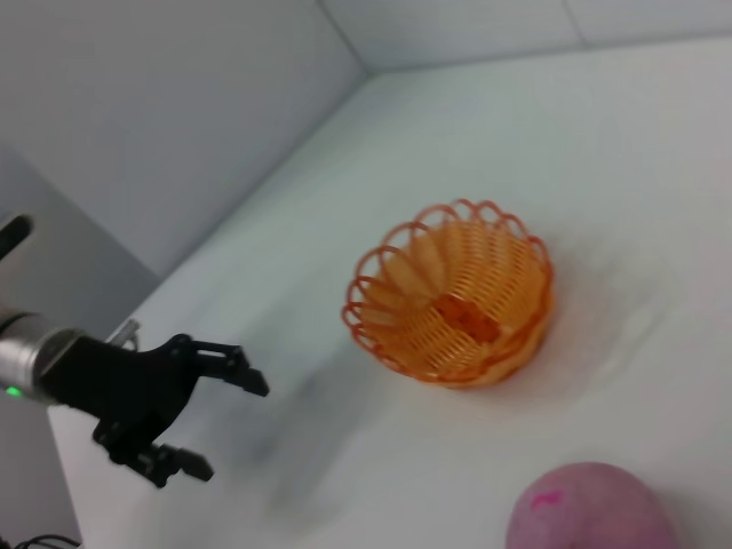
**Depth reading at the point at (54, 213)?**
1.013 m

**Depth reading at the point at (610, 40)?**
0.608 m

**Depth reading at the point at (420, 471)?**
0.390 m

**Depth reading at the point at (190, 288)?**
0.817 m

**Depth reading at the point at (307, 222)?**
0.742 m

